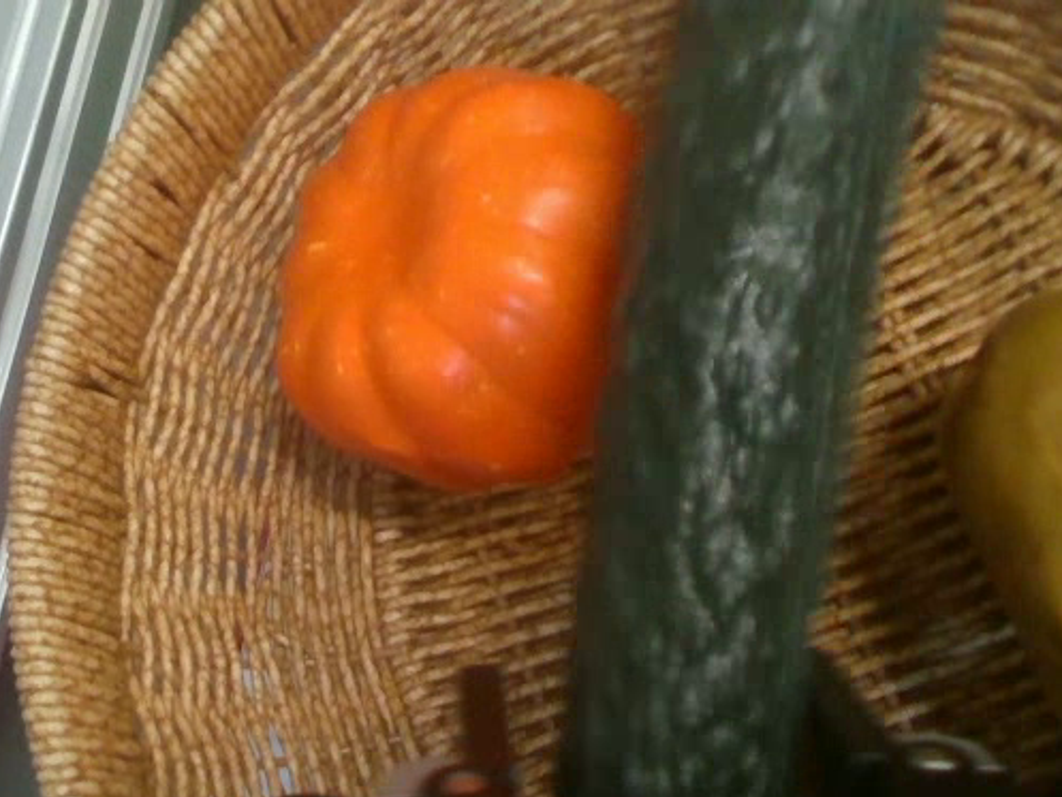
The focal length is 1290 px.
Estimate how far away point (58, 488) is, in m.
0.231
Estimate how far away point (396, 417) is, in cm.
22.0
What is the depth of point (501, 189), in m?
0.210
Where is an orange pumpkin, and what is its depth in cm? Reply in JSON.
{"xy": [460, 266], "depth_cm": 20.9}
